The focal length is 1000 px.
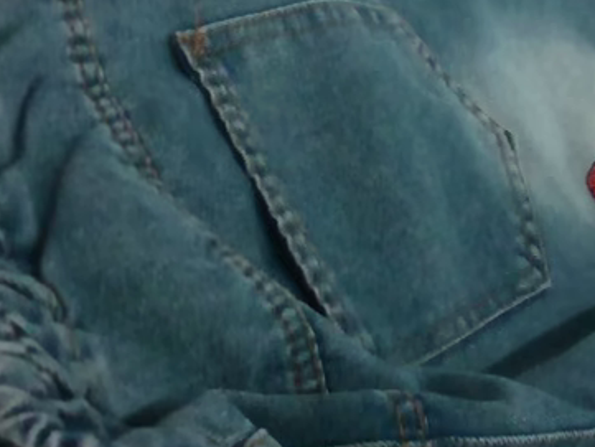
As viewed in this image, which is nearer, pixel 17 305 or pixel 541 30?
pixel 17 305

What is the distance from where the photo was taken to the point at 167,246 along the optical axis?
9.26 inches

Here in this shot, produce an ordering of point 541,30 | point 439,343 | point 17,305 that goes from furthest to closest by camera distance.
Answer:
point 541,30, point 439,343, point 17,305

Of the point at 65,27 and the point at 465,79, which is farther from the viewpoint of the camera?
the point at 465,79

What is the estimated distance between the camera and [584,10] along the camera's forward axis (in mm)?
460

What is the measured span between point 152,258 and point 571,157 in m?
0.22

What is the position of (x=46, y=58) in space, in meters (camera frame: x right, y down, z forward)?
(-0.063, -0.041, 0.254)

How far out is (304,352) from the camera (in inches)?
9.50

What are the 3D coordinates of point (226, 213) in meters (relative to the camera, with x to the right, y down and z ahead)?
(-0.019, -0.003, 0.275)

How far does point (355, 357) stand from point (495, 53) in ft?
0.61

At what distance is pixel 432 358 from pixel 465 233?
0.05 m

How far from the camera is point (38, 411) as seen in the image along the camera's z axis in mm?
197

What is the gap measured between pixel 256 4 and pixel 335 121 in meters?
0.04

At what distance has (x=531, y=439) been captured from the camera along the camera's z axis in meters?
0.25

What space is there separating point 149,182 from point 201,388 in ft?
0.19

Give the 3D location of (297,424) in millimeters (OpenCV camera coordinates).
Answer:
(0, 46, 227)

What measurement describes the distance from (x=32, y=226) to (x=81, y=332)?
0.03 metres

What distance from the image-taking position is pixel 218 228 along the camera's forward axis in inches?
10.62

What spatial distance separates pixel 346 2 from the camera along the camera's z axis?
342mm

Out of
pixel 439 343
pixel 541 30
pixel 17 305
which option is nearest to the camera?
pixel 17 305

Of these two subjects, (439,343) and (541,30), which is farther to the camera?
(541,30)

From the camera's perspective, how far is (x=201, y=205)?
0.27 metres

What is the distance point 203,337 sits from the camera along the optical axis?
0.23 metres
